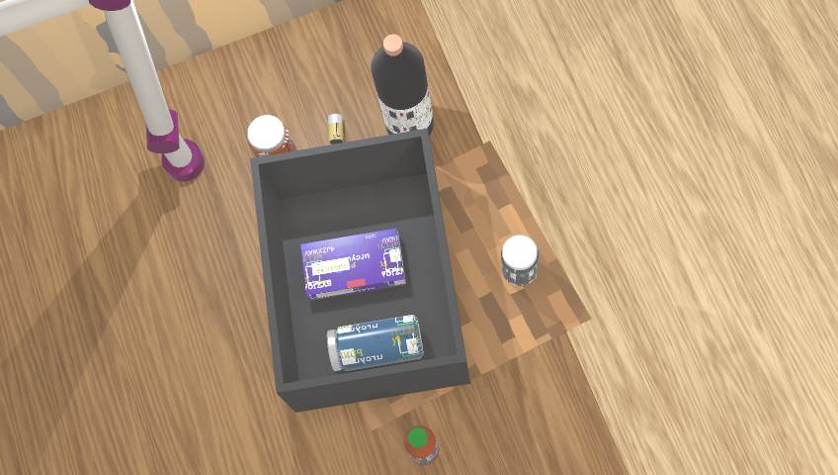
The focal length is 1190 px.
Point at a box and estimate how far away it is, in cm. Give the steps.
Position in the image: (353, 264)
Edges: (304, 272), (401, 256)
Span in the image = sqrt((401 - 304)**2 + (272 - 256)**2) = 98 px
True span ~ 17.0 cm
Distance = focal length * true span / span in the image = 1190 * 17.0 / 98 = 206.4 cm
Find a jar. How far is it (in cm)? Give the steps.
Position in the image: (520, 260)
Edges: (501, 260), (538, 260)
Span in the image = 538 - 501 = 37 px
True span ~ 6.0 cm
Distance = focal length * true span / span in the image = 1190 * 6.0 / 37 = 193.0 cm
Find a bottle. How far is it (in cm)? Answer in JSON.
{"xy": [421, 444], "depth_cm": 185.4}
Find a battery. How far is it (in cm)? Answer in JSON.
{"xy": [335, 129], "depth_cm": 215.0}
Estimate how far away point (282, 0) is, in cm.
218.8
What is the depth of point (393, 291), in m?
2.07
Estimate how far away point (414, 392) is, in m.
2.01
